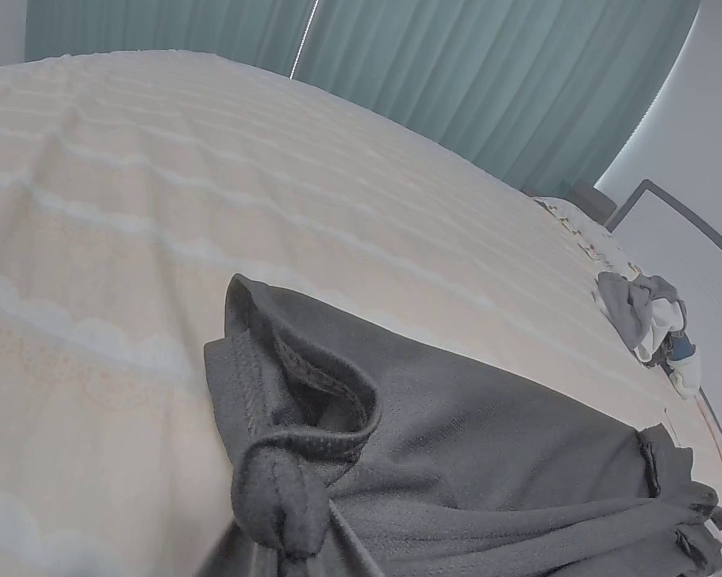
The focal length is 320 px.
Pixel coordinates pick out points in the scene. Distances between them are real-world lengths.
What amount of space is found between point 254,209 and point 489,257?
0.951ft

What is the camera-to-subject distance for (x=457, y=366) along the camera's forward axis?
186mm

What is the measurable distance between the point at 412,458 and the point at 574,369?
26.1cm

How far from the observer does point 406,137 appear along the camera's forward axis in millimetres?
910

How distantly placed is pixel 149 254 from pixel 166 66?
0.69 m

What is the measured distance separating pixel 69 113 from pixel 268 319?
0.32 m

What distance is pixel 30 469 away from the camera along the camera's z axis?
0.05 m

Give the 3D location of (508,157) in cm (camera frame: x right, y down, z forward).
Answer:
(79.7, -69.3, 162.1)

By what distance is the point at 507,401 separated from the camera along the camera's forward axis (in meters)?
0.19

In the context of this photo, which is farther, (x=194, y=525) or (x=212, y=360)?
(x=212, y=360)

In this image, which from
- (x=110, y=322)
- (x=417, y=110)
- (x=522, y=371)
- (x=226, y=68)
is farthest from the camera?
(x=417, y=110)

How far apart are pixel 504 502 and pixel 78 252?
0.819ft

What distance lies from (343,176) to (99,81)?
15.41 inches

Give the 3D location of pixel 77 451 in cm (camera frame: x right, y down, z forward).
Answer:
(-8.8, 5.1, 6.6)

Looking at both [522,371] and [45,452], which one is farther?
[522,371]

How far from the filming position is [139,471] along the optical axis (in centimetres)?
7.3

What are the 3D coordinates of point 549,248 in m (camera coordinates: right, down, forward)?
(0.434, -0.098, 0.701)

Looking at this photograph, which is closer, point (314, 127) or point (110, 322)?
point (110, 322)

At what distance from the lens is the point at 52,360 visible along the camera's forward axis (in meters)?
0.08

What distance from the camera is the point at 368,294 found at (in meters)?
0.20

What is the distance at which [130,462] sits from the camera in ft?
0.24

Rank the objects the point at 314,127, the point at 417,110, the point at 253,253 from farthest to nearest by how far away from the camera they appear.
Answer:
the point at 417,110 > the point at 314,127 > the point at 253,253

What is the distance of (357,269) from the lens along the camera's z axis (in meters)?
0.22
